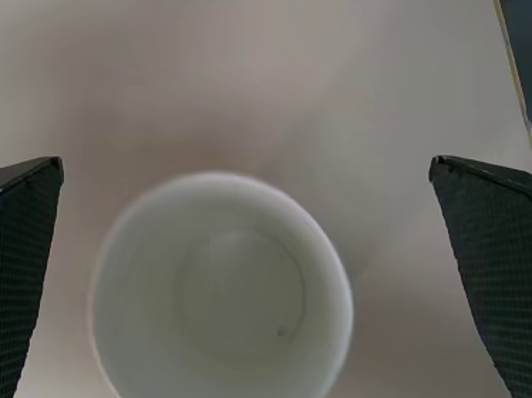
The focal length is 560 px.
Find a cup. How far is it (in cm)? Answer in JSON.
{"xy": [222, 304], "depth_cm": 22.7}
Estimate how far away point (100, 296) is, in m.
0.158
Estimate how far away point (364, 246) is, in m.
0.223
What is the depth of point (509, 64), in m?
0.237
